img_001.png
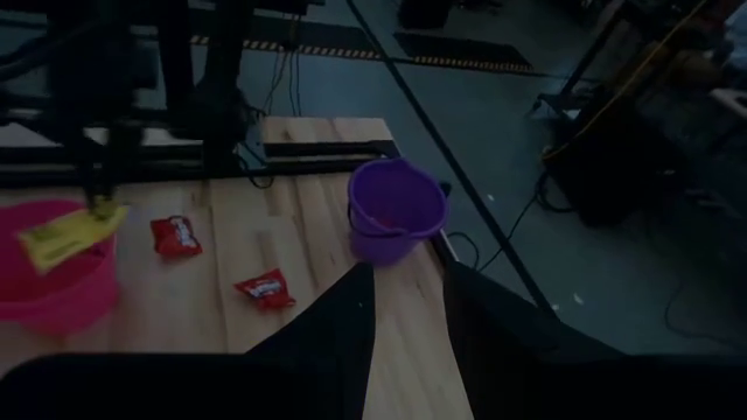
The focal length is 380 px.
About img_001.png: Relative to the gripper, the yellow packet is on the left.
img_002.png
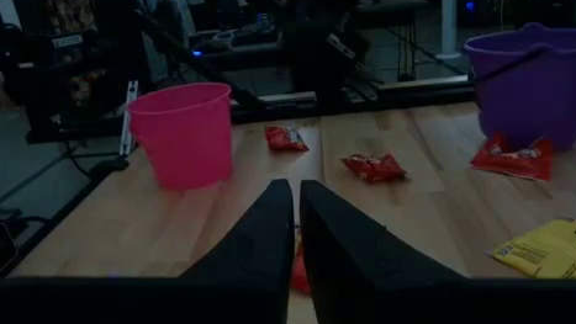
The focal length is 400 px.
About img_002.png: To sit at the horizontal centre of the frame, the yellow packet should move left.
